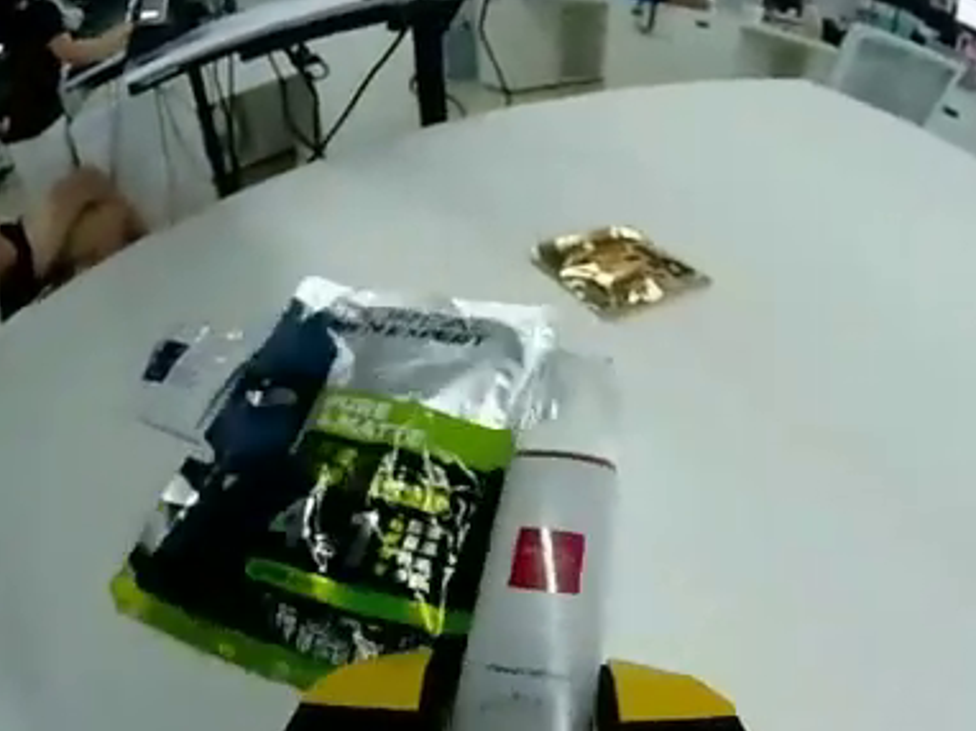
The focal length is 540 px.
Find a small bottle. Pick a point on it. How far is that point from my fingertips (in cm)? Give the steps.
Where the fingertips would meet: pixel (567, 634), depth: about 12.8 cm
Small bottle: pixel (522, 719), depth: about 8.8 cm
Forward = object depth - fingertip depth = 8.8 - 12.8 = -4.0 cm
Right of the fingertips: about -1.1 cm
Down from the fingertips: about 0.1 cm
Straight-line distance = sqrt(forward^2 + right^2 + down^2) = sqrt((-4.0)^2 + (-1.1)^2 + 0.1^2) = 4.1 cm
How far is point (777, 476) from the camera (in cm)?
16.2
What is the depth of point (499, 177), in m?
0.325
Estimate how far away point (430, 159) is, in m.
0.355
